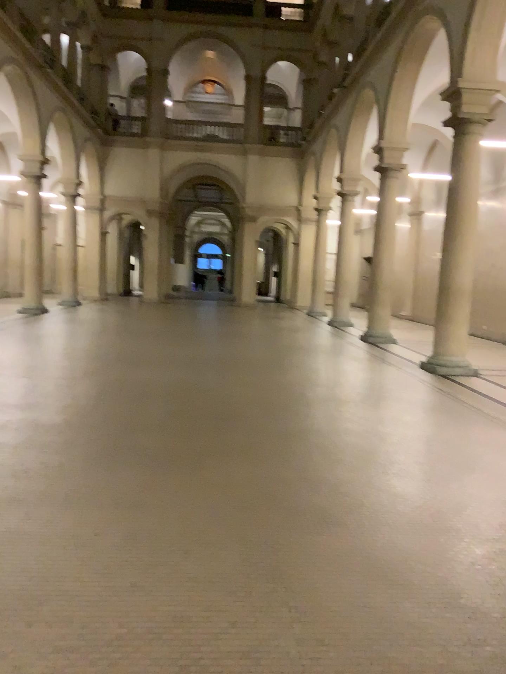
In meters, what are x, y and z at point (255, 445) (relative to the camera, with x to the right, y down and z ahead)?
(0.03, 1.00, 4.83)

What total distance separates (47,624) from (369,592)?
57.4 inches

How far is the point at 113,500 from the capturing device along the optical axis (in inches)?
141

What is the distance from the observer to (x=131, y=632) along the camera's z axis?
2324 mm

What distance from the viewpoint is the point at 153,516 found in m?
3.38

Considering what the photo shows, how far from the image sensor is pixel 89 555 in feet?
9.51

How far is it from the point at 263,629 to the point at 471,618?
0.95 metres

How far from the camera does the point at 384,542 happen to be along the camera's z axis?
10.5 feet

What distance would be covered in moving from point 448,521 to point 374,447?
4.54ft

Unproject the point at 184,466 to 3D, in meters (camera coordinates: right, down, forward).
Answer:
(-0.51, 1.03, 4.25)

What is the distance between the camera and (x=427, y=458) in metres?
4.67

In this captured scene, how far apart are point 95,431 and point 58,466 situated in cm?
79

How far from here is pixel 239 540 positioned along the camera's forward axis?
3.14 metres

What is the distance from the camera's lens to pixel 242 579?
2.74 m

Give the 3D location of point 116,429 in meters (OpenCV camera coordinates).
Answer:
(-1.21, 0.89, 4.99)

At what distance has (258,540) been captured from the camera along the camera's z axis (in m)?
3.15
